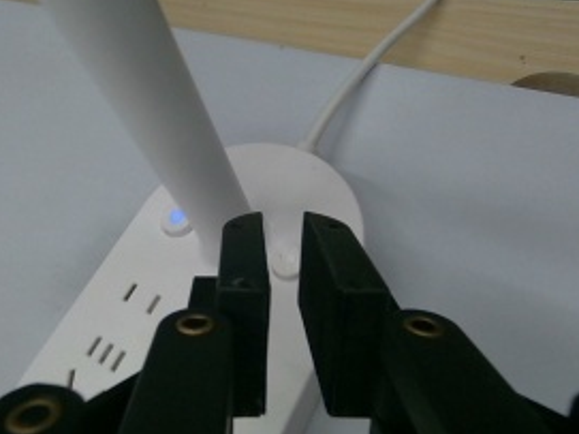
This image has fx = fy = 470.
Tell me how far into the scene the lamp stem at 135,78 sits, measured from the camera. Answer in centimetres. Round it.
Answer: 10 cm
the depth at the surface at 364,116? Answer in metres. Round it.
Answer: 0.24 m
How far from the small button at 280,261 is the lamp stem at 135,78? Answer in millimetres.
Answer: 89 mm
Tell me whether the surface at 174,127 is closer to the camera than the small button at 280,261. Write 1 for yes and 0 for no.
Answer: 1
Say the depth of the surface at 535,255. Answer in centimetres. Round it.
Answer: 19 cm
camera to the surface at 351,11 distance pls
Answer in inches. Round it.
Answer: 12 in
